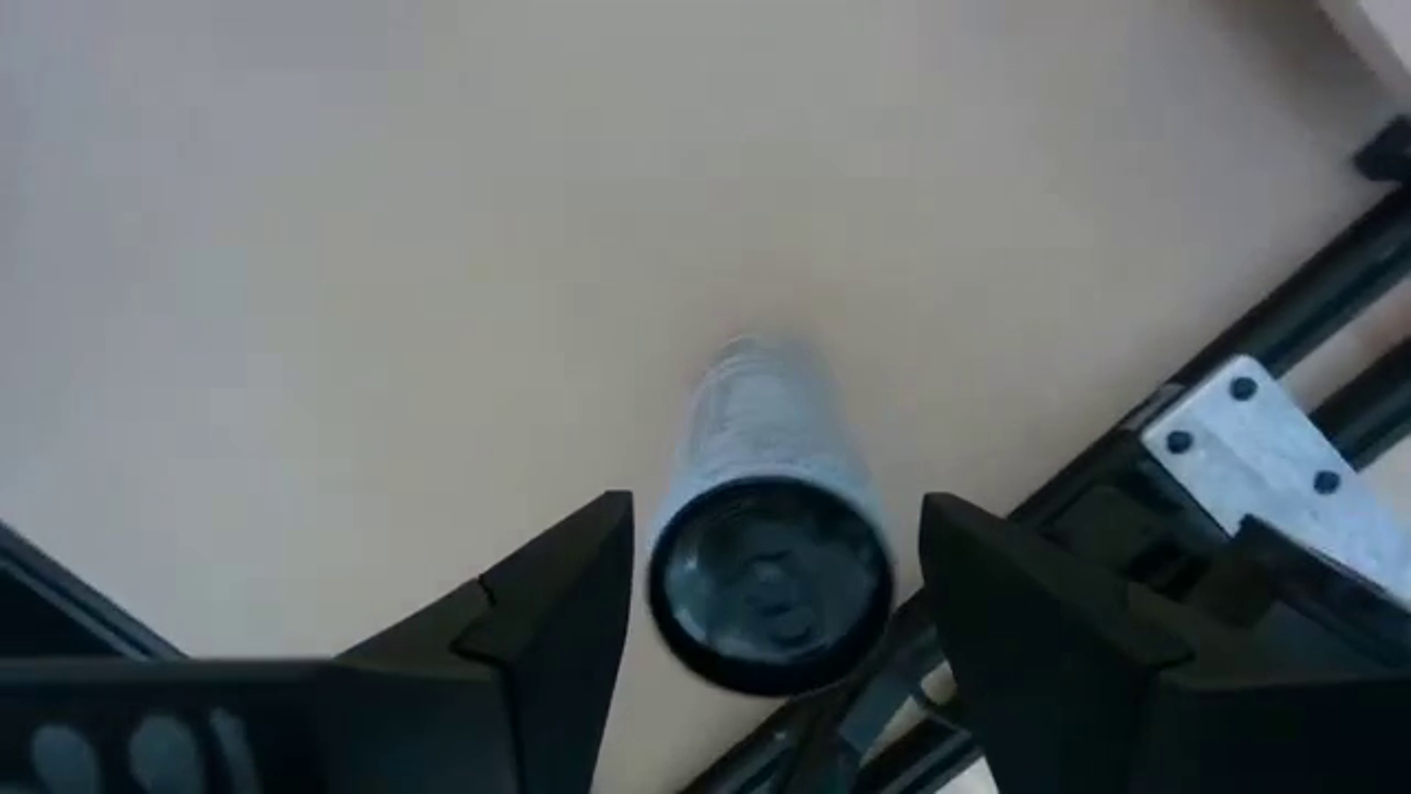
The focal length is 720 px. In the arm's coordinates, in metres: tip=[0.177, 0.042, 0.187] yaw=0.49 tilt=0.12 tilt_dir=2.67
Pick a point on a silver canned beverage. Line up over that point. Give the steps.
Silver canned beverage: at (766, 559)
Where the gripper would land: (782, 447)
Error right in the image: about -0.002 m
Error up in the image: about -0.021 m
Image right, in the arm's axes = (cos(yaw), sin(yaw)) = (cos(0.49), sin(0.49)) = (0.882, 0.471)
Image up, in the arm's axes = (-sin(yaw), cos(yaw)) = (-0.471, 0.882)
Move = error right * image right + error up * image up = -0.002 * (0.882, 0.471) + (-0.021) * (-0.471, 0.882) = (0.008, -0.019) m
New position = tip + move = (0.177, 0.042) + (0.008, -0.019) = (0.185, 0.023) m
Distance to move = sqrt(0.008^2 + (-0.019)^2) = 0.021 m
Lined up to begin with (within 0.02 m)? 0.021 >= 0.02, so no
